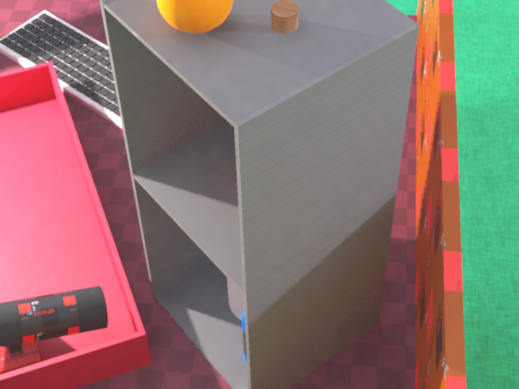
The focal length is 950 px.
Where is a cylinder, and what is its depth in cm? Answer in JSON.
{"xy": [285, 16], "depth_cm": 95.0}
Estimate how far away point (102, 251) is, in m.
1.469
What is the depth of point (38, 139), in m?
1.632
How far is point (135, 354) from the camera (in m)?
1.309
